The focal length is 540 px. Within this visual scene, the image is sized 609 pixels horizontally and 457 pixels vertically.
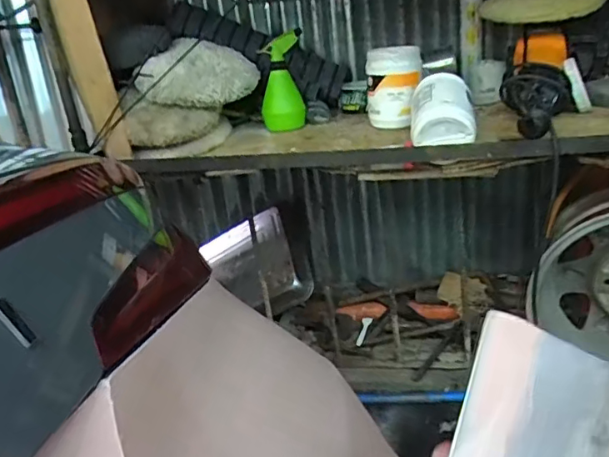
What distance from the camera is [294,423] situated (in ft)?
1.570

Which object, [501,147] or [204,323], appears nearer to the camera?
[204,323]

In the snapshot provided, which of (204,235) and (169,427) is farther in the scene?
(204,235)

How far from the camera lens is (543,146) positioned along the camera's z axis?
2.563ft

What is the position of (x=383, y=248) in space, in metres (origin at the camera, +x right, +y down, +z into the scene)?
(0.217, 0.056, 1.487)

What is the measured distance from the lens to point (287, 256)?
1.361 meters

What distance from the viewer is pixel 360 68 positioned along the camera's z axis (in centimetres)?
122.7

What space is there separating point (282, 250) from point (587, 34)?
79.3 centimetres

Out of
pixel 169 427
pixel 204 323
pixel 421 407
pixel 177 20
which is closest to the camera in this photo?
pixel 169 427

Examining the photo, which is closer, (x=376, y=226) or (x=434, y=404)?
(x=434, y=404)

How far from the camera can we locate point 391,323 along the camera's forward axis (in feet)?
4.288

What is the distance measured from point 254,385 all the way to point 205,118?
634 millimetres

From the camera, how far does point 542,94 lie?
83.6cm

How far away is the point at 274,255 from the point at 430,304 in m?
0.407

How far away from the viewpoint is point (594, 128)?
2.689 feet

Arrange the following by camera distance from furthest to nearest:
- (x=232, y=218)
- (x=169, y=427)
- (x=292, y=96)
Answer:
(x=232, y=218) > (x=292, y=96) > (x=169, y=427)

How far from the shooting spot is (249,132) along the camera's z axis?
111.9 cm

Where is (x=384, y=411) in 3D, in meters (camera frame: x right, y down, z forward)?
(0.182, 0.416, 1.234)

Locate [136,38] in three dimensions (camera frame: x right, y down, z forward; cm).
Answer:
(-32.5, -36.6, 104.7)

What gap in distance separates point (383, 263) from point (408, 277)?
0.305ft

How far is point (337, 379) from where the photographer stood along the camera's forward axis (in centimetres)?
62.7

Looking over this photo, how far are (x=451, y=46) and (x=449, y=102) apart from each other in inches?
16.43

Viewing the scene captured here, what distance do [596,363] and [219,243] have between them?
1252 millimetres
